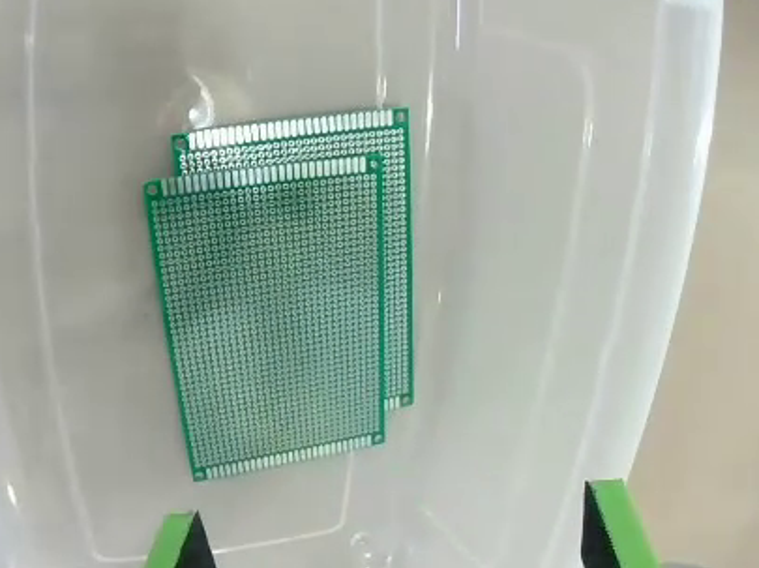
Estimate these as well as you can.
How broad is the green PCB at column 267, row 252? Give it in cm. A rough figure will do. Just the number.

8

What depth does the camera see the green PCB at column 267, row 252 at? Give it in cm. A rough figure will do. Just the number.

24

